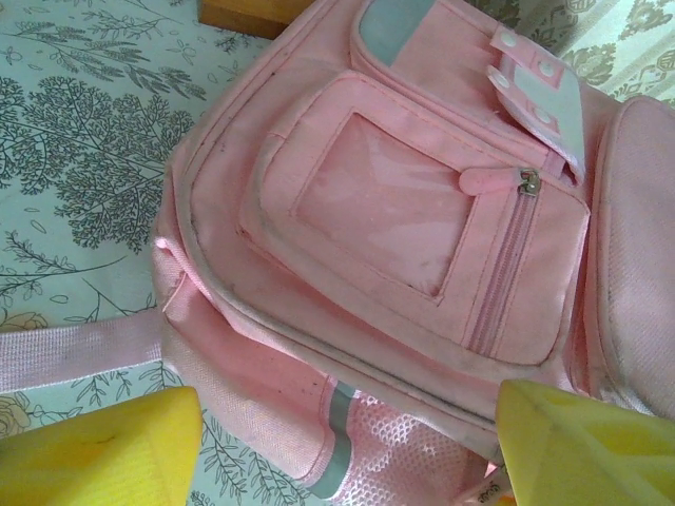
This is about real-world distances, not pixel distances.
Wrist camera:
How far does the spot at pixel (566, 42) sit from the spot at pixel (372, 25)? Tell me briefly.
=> Straight line: 33.3cm.
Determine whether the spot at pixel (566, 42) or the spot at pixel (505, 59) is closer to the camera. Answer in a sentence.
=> It looks like the spot at pixel (505, 59) is nearer.
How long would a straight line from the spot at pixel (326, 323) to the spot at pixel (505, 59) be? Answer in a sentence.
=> It's about 20.7cm.
